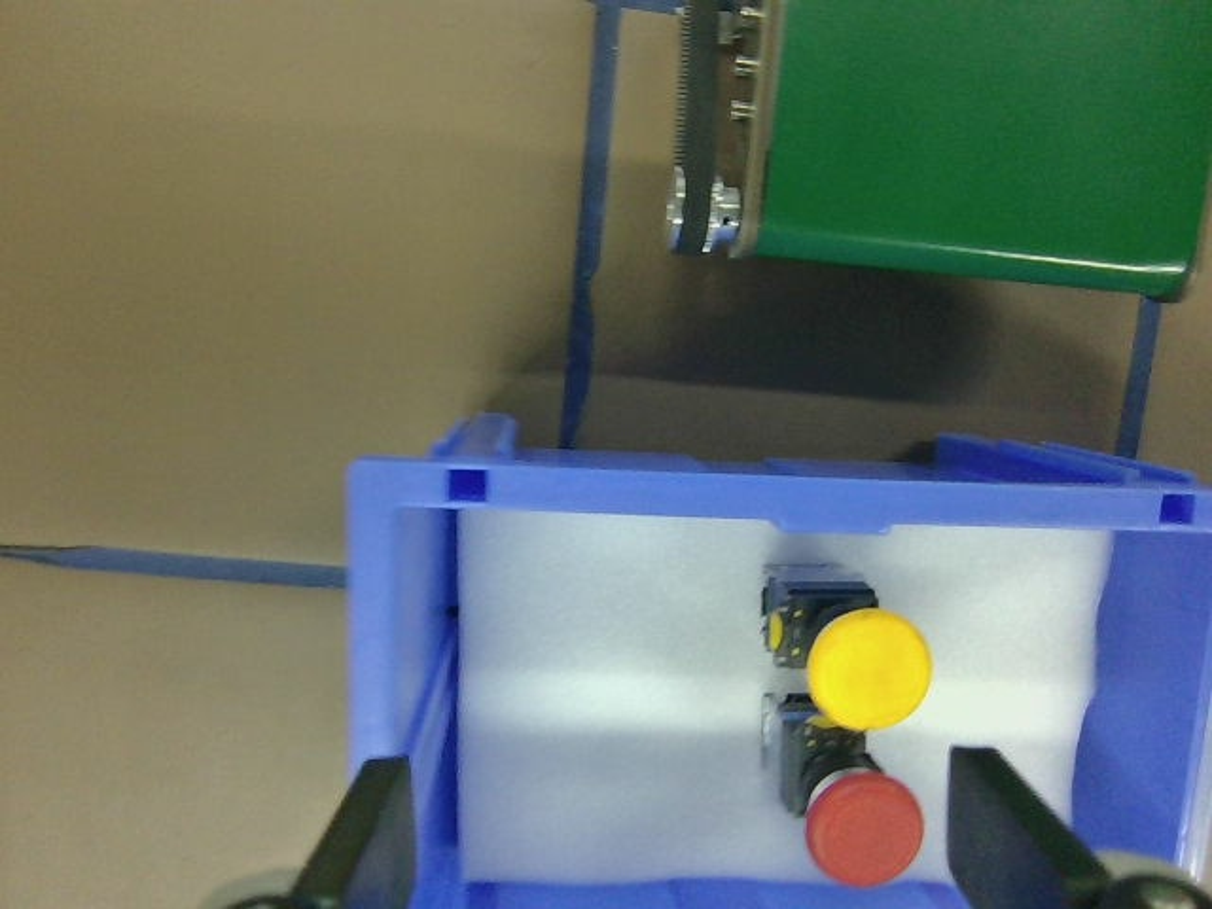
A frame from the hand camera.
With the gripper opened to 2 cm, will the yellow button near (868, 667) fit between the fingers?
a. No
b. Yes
a
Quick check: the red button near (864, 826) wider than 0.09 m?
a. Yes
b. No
b
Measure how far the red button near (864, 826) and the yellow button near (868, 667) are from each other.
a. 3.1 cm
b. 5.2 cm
b
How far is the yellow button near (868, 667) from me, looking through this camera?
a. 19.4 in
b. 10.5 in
b
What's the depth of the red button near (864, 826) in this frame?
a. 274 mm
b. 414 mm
a
